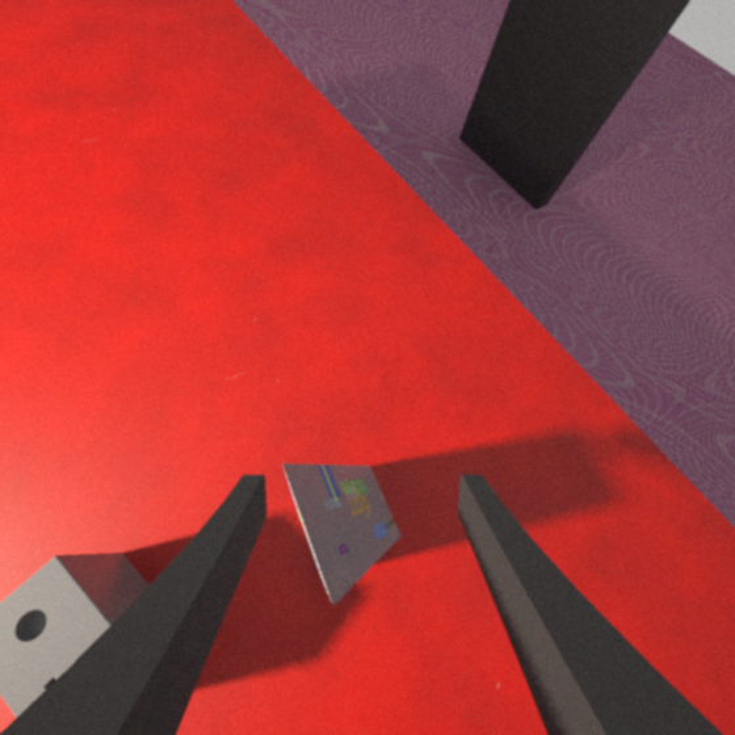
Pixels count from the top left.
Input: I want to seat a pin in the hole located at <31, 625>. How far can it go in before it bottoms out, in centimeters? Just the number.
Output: 0.6
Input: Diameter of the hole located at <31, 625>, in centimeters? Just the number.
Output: 1.2
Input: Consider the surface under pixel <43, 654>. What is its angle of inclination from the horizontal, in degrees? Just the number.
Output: 0
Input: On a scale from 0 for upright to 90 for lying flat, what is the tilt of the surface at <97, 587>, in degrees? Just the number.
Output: 0
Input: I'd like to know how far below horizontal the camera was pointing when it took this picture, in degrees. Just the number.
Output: 63
